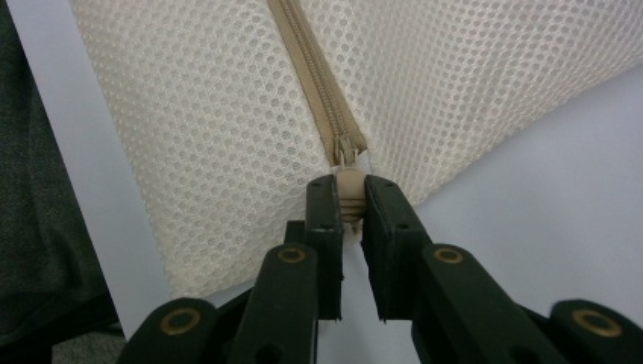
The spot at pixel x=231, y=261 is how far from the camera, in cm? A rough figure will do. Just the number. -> 11
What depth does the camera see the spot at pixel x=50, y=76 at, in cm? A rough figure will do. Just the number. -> 13
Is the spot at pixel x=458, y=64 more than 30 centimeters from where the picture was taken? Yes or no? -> no
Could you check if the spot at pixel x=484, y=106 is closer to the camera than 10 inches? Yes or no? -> yes
